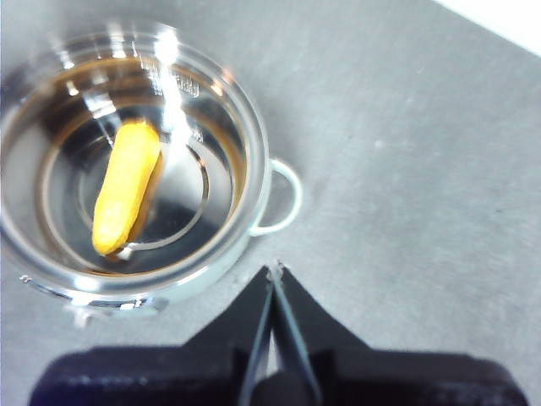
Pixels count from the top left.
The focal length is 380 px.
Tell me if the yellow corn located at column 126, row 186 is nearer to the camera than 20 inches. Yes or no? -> yes
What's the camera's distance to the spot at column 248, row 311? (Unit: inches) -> 3.7 inches
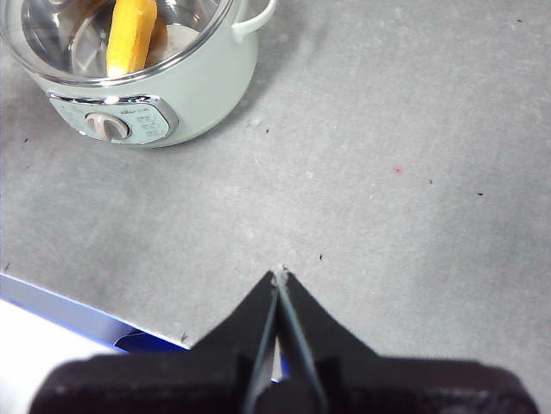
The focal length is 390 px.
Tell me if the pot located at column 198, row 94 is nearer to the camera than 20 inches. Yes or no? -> yes
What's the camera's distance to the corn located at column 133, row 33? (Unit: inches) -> 16.6 inches
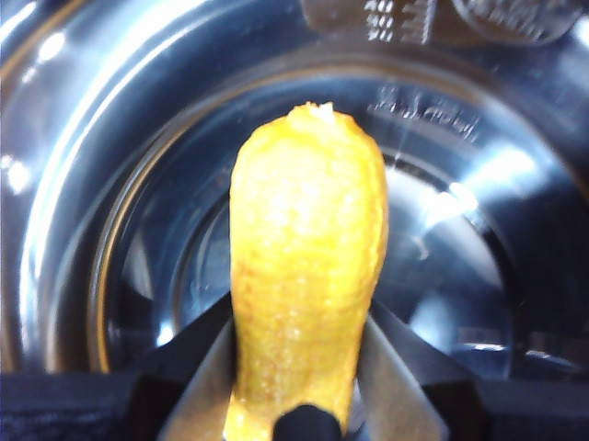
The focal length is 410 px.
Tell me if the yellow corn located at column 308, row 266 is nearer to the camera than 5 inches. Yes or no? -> yes
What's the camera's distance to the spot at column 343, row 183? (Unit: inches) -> 3.6 inches
